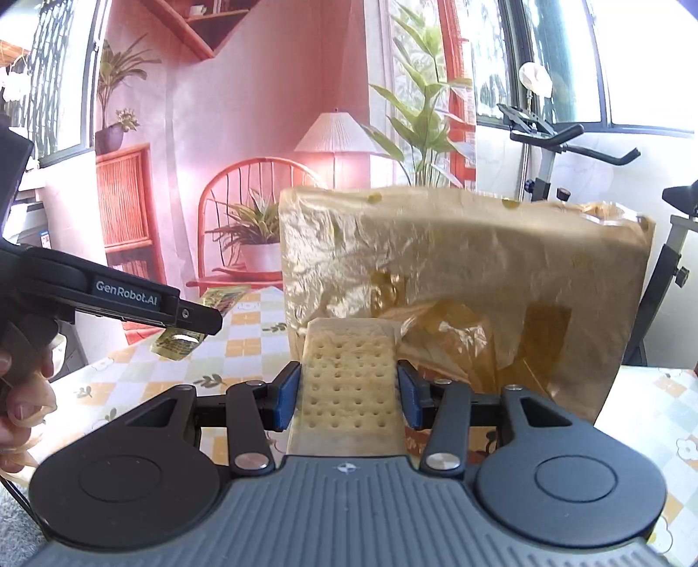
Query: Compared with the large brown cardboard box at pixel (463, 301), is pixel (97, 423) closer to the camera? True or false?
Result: False
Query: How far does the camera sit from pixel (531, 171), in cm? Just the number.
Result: 134.2
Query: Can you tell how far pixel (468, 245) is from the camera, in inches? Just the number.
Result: 7.3
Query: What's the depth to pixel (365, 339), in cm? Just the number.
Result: 14.7
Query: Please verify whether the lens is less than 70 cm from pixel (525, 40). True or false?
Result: False
